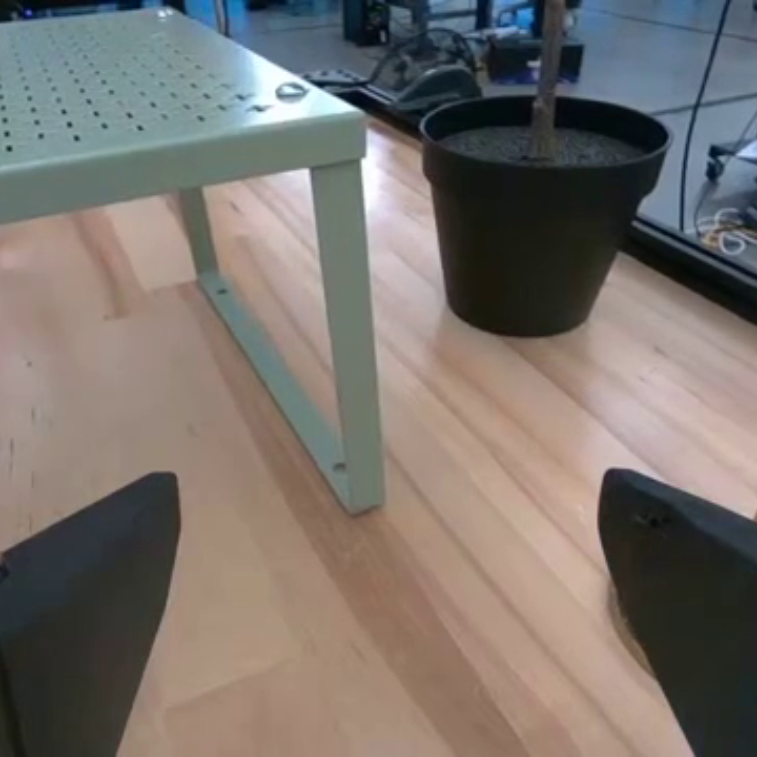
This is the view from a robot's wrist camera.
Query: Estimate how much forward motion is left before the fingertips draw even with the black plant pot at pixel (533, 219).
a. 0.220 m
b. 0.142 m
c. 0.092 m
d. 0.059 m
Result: a. 0.220 m
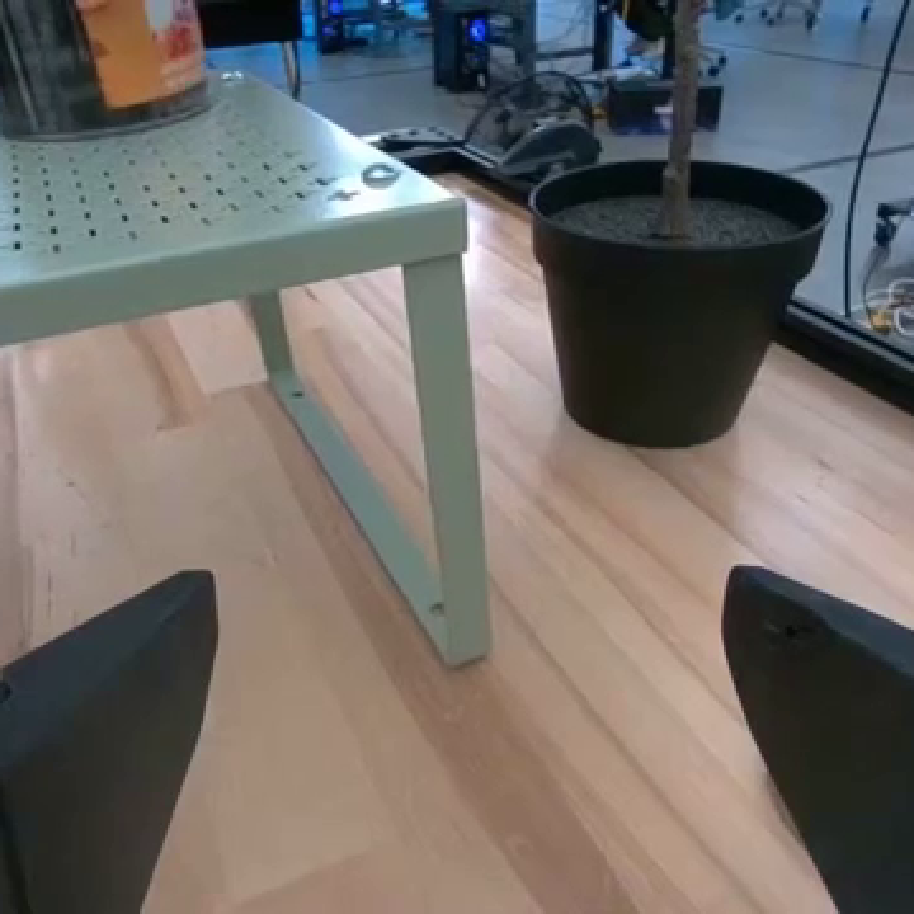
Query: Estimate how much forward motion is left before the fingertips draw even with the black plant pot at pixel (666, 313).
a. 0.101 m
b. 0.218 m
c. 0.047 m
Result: b. 0.218 m
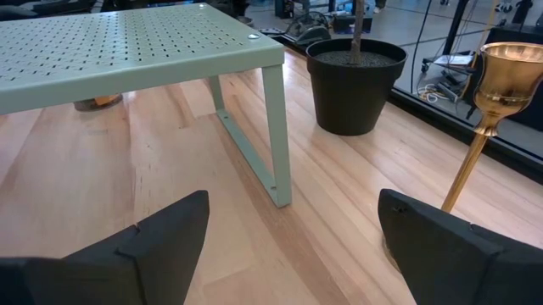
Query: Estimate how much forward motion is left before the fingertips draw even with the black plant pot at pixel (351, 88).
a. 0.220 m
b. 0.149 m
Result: a. 0.220 m
